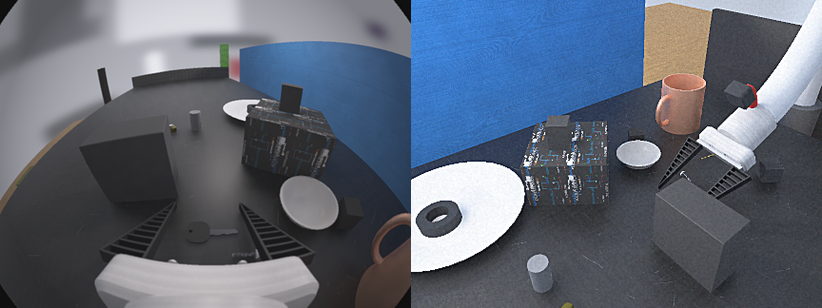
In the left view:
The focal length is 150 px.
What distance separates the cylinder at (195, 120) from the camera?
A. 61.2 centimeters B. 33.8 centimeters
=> B
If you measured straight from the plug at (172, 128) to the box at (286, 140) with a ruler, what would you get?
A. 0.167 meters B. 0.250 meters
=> B
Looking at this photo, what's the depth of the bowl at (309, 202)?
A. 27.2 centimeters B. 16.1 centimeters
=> B
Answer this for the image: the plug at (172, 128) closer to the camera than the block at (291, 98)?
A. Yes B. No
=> B
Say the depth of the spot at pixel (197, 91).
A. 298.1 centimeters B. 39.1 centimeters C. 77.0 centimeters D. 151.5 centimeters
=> C
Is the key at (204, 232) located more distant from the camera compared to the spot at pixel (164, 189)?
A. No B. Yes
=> A
